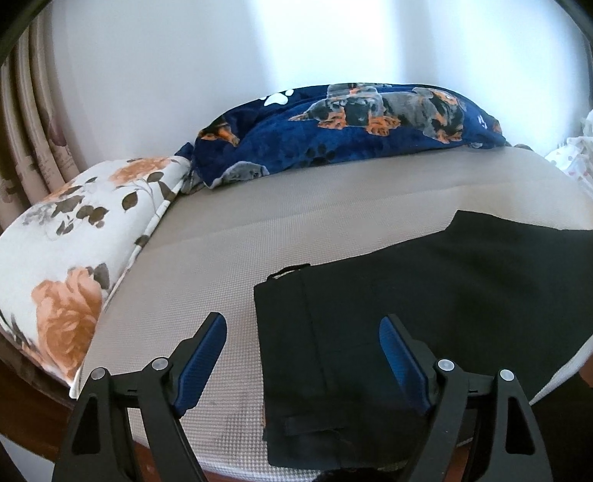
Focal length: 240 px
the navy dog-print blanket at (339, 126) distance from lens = 45.4 centimetres.
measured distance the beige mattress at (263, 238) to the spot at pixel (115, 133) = 68.0 centimetres.
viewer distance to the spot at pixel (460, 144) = 48.7 centimetres.
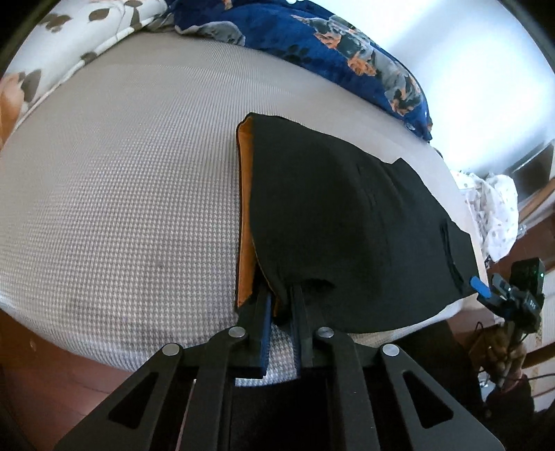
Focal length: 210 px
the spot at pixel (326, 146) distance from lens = 18.1 centimetres.
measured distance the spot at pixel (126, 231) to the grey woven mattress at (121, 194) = 3.0 centimetres.
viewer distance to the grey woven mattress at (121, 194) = 11.7 centimetres.
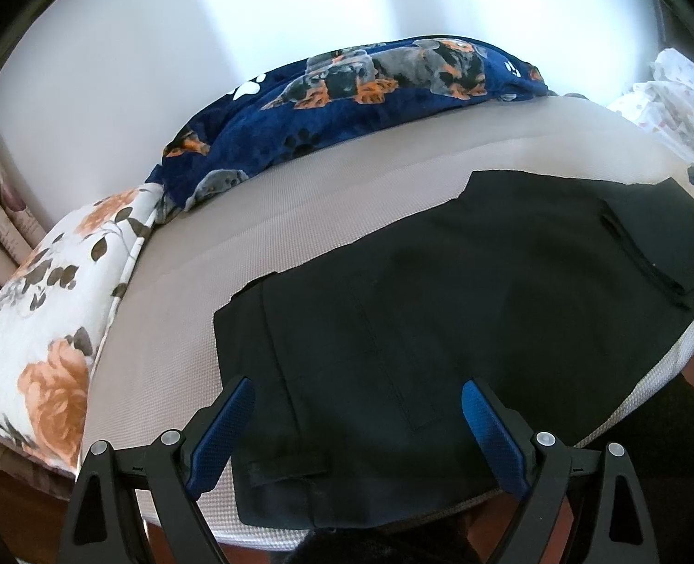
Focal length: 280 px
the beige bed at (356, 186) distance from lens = 34.0 centimetres.
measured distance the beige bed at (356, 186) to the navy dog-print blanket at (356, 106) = 19.7 centimetres.
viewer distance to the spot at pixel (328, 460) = 13.0 centimetres.
